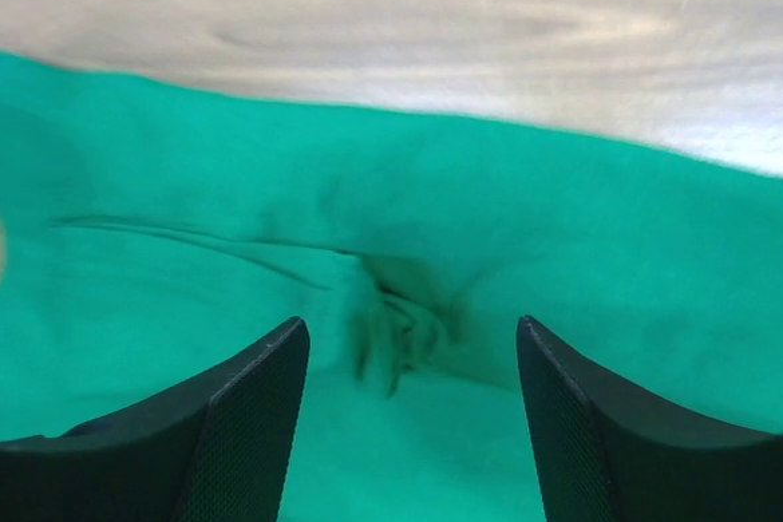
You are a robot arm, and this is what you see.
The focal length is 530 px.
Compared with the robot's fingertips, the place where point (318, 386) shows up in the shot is lower.
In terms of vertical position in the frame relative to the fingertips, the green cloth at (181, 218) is further up.
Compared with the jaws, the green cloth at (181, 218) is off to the left.
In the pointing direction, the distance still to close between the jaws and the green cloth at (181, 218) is 8 cm.
